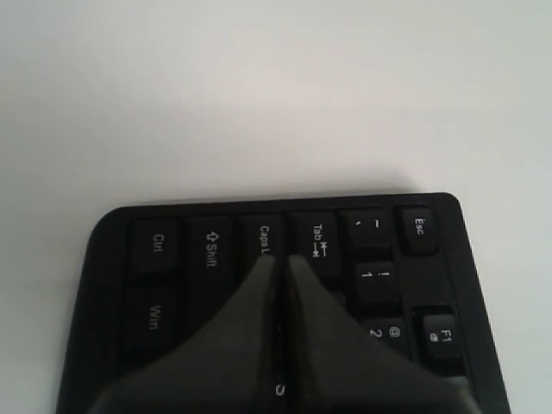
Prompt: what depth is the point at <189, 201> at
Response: About 6.8 inches

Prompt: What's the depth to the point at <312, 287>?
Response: About 3.8 inches

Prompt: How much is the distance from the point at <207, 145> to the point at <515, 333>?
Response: About 5.7 inches

